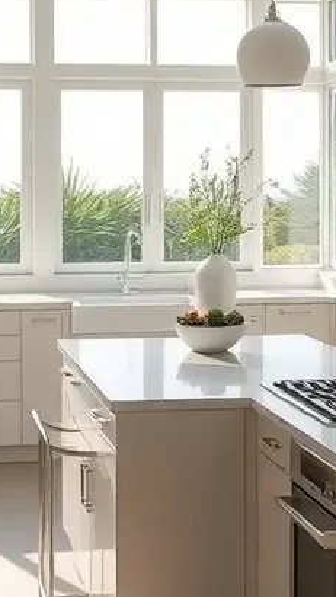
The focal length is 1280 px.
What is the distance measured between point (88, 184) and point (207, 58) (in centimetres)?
105

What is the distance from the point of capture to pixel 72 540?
4.60m

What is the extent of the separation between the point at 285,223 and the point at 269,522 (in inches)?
175

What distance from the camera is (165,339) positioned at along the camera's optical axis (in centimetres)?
496

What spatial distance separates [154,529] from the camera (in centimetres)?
358

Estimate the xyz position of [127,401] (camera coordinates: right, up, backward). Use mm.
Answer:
(-112, -280, -3524)

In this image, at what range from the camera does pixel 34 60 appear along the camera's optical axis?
7411 millimetres

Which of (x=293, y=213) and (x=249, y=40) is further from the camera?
(x=293, y=213)

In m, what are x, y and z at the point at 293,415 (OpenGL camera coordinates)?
(0.31, -0.29, -3.24)

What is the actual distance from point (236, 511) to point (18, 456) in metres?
3.51

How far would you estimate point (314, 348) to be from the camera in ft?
15.1

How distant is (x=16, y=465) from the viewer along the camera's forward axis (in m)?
6.91

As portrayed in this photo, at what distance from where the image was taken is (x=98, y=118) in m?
7.54

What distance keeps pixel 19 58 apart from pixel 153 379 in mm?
3972

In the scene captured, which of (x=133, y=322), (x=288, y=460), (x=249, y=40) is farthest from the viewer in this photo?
(x=133, y=322)

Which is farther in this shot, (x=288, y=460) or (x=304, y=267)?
(x=304, y=267)

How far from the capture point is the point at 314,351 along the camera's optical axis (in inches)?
178

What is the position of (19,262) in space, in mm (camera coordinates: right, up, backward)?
(-873, 211, -7495)

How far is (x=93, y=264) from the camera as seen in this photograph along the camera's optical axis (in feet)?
24.8

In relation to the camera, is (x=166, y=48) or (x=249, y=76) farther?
(x=166, y=48)

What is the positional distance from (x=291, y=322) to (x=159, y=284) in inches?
37.7

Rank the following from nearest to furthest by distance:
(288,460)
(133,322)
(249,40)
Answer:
1. (288,460)
2. (249,40)
3. (133,322)

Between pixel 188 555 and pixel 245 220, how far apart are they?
4378 mm
